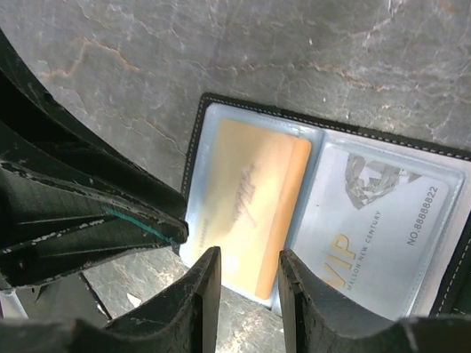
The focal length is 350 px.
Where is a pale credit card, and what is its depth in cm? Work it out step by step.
Location: (376, 212)
Edges: (306, 204), (432, 252)
Size in the image = √((432 - 306)² + (252 - 204)²) = 135 px
Physical size ≈ 5.7 cm
Depth = focal length × physical size / size in the image = 350 × 5.7 / 135 = 14.8 cm
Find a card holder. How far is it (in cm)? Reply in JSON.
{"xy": [413, 162], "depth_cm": 13.8}
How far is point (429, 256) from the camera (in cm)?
13.7
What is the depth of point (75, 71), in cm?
29.1
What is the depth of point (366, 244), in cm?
15.1
